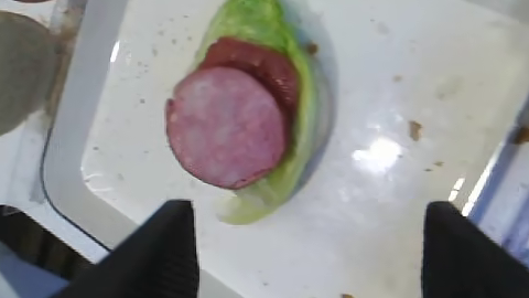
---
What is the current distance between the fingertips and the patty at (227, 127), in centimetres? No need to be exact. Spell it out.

Fifteen centimetres.

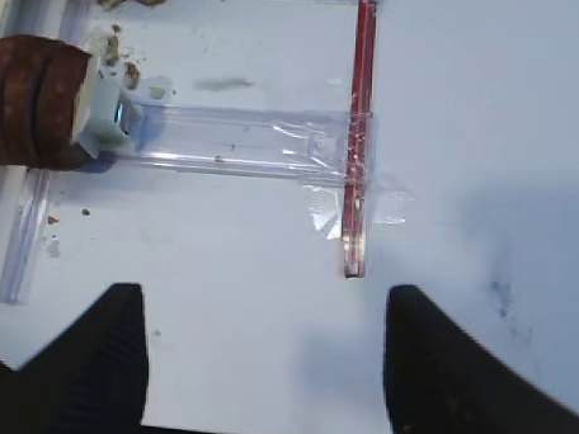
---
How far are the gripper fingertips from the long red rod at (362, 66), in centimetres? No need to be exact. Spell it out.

Twenty-four centimetres.

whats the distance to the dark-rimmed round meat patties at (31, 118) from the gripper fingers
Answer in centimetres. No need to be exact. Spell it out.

Nineteen centimetres.

